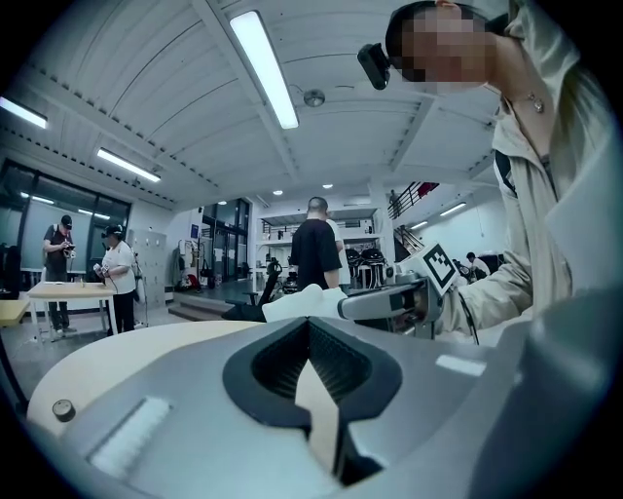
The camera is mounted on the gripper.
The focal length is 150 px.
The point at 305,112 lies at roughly 1.46 metres from the camera.
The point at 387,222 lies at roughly 2.22 metres from the camera.
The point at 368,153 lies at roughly 2.23 metres from the camera.
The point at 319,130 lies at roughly 1.77 metres from the camera.
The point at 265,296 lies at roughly 1.64 metres from the camera.
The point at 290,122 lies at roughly 1.28 metres from the camera.
